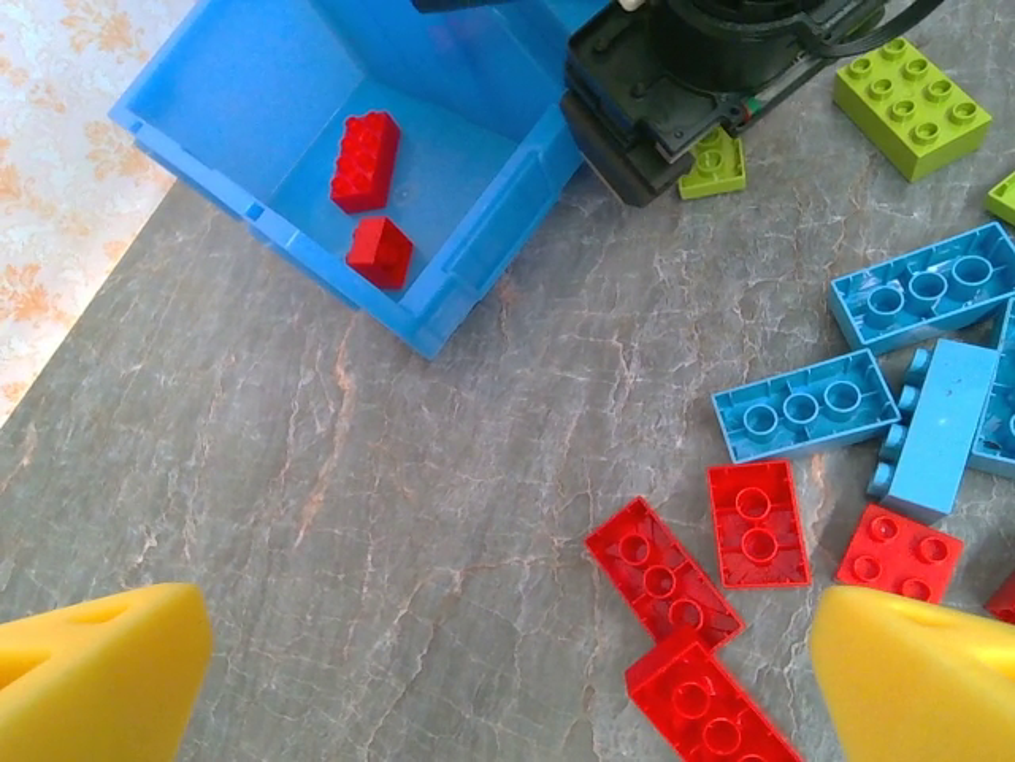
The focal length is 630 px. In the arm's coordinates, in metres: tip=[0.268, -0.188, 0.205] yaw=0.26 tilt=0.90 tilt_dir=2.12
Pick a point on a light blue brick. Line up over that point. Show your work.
Light blue brick: pixel (942, 397)
Going straight down, the gripper lands at: (668, 629)
Offset right in the picture ≈ 0.108 m
Offset up in the picture ≈ 0.076 m
Picture right, in the arm's axes = (cos(yaw), sin(yaw)) = (cos(0.26), sin(0.26)) = (0.966, 0.257)
Picture up, in the arm's axes = (-sin(yaw), cos(yaw)) = (-0.257, 0.966)
Move = offset right * picture right + offset up * picture up = 0.108 * (0.966, 0.257) + 0.076 * (-0.257, 0.966) = (0.085, 0.101) m
Target = tip + move = (0.268, -0.188) + (0.085, 0.101) = (0.353, -0.087) m
Distance to move = sqrt(0.085^2 + 0.101^2) = 0.132 m
Lined up before moving (within 0.02 m)? 0.132 >= 0.02, so no
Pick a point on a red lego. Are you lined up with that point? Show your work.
Red lego: pixel (651, 567)
Going straight down, the gripper lands at: (668, 629)
Offset right in the picture ≈ -0.004 m
Offset up in the picture ≈ 0.023 m
Picture right, in the arm's axes = (cos(yaw), sin(yaw)) = (cos(0.26), sin(0.26)) = (0.966, 0.257)
Picture up, in the arm's axes = (-sin(yaw), cos(yaw)) = (-0.257, 0.966)
Move = offset right * picture right + offset up * picture up = -0.004 * (0.966, 0.257) + 0.023 * (-0.257, 0.966) = (-0.010, 0.021) m
Target = tip + move = (0.268, -0.188) + (-0.010, 0.021) = (0.258, -0.167) m
Distance to move = sqrt((-0.010)^2 + 0.021^2) = 0.023 m
Lined up (within 0.02 m)? 0.023 >= 0.02, so no
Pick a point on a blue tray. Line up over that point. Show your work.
Blue tray: pixel (241, 103)
Going straight down, the gripper lands at: (668, 629)
Offset right in the picture ≈ -0.233 m
Offset up in the picture ≈ 0.325 m
Picture right, in the arm's axes = (cos(yaw), sin(yaw)) = (cos(0.26), sin(0.26)) = (0.966, 0.257)
Picture up, in the arm's axes = (-sin(yaw), cos(yaw)) = (-0.257, 0.966)
Move = offset right * picture right + offset up * picture up = -0.233 * (0.966, 0.257) + 0.325 * (-0.257, 0.966) = (-0.309, 0.254) m
Target = tip + move = (0.268, -0.188) + (-0.309, 0.254) = (-0.041, 0.066) m
Distance to move = sqrt((-0.309)^2 + 0.254^2) = 0.400 m
Lined up before moving (within 0.02 m)? 0.400 >= 0.02, so no
